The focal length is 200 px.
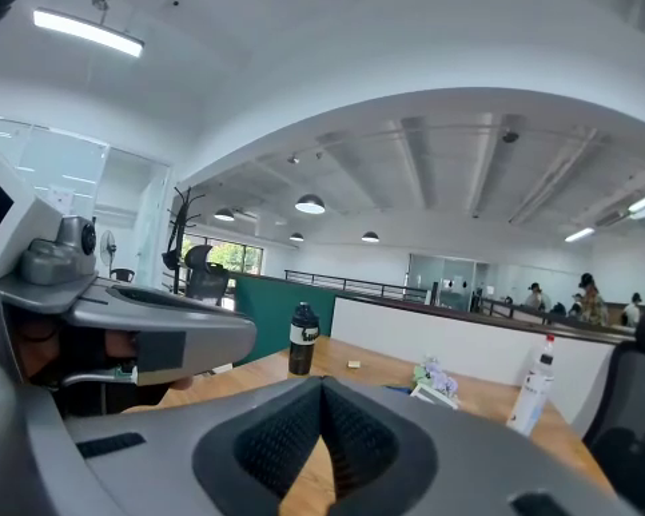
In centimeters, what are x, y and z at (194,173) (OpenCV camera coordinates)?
(-164.0, -113.0, 230.3)

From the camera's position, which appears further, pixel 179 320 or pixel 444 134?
pixel 444 134

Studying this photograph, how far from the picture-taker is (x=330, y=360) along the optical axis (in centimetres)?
67.6

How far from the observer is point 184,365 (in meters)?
0.08

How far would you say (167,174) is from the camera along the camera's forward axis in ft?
8.21

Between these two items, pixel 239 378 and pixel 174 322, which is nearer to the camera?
pixel 174 322

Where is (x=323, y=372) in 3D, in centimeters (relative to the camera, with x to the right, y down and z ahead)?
(0.5, 36.1, 58.1)

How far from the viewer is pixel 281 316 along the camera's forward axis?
1060mm

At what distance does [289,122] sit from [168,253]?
60.59 inches

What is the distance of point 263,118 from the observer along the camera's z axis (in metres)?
1.61

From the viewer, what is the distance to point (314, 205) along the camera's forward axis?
326.4 cm

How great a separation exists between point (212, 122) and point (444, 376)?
131.80 inches

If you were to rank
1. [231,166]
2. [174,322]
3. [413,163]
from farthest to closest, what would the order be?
[413,163]
[231,166]
[174,322]

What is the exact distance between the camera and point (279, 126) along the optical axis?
146.1 cm

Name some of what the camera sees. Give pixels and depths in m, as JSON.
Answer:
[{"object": "black flask", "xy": [303, 337], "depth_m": 0.540}]

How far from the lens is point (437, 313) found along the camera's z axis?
701mm

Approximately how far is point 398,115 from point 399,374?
140.6 centimetres

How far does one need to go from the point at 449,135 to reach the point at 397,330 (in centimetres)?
348.1
